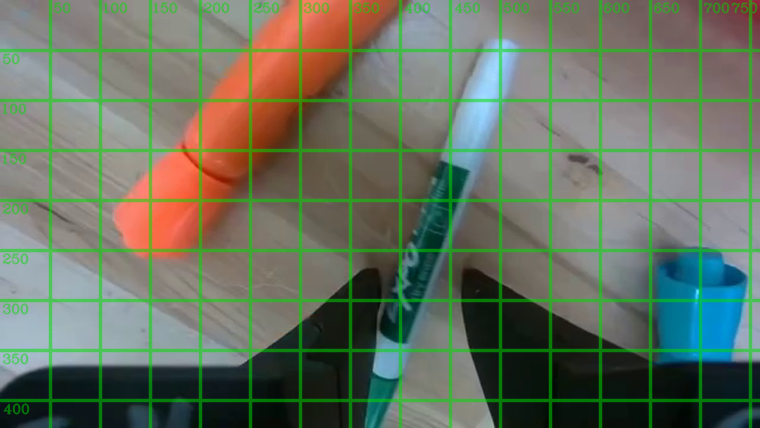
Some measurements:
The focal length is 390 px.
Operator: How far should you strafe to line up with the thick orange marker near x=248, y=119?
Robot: 39 millimetres to the left
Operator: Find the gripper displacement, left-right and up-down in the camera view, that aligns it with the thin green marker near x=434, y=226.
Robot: 2 millimetres to the right / 19 millimetres up
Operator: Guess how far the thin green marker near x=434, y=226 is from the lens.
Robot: approximately 96 millimetres
